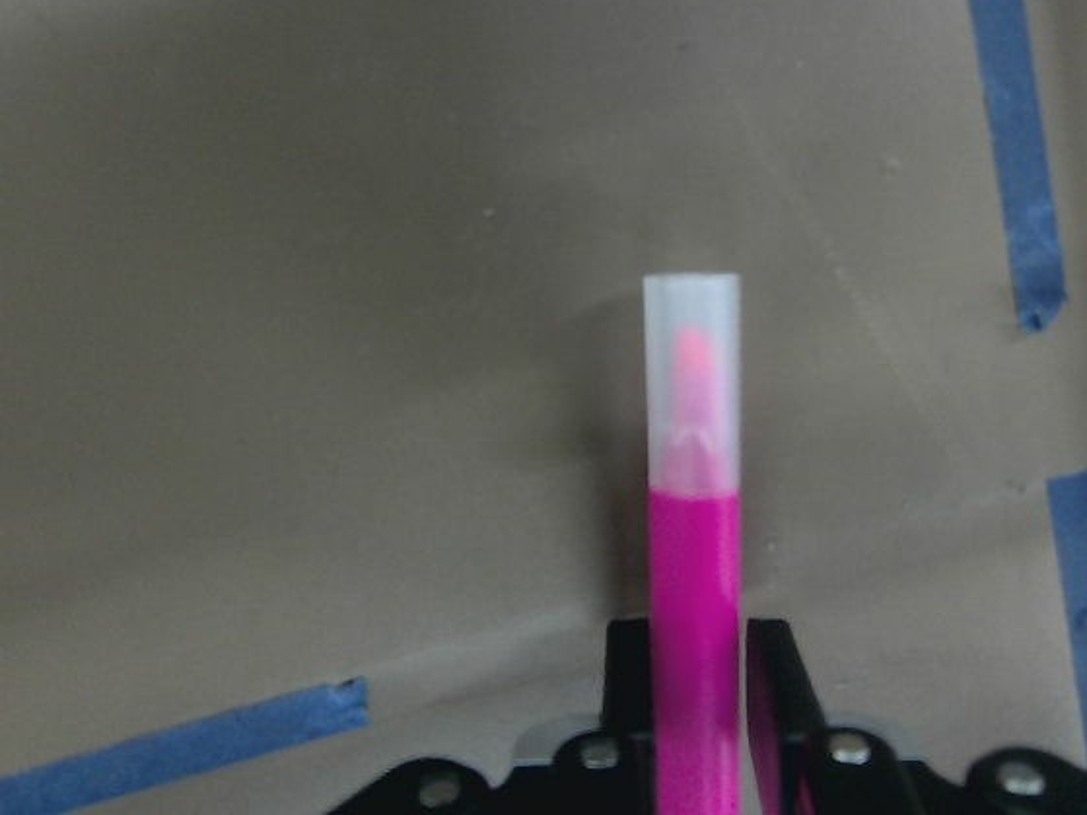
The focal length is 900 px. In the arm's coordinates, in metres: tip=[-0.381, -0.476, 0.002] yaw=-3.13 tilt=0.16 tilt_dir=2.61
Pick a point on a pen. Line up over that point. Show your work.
Pen: at (693, 565)
Going straight down, the gripper lands at: (697, 674)
Offset right in the picture ≈ -0.003 m
Offset up in the picture ≈ 0.024 m
Picture right, in the arm's axes = (cos(yaw), sin(yaw)) = (cos(-3.13), sin(-3.13)) = (-1.000, -0.012)
Picture up, in the arm's axes = (-sin(yaw), cos(yaw)) = (0.012, -1.000)
Move = offset right × picture right + offset up × picture up = -0.003 × (-1.000, -0.012) + 0.024 × (0.012, -1.000) = (0.003, -0.024) m
Target = tip + move = (-0.381, -0.476) + (0.003, -0.024) = (-0.378, -0.500) m
Distance to move = √(0.003² + (-0.024)²) = 0.024 m
Lined up already (within 0.02 m)? 0.024 ≥ 0.02, so no
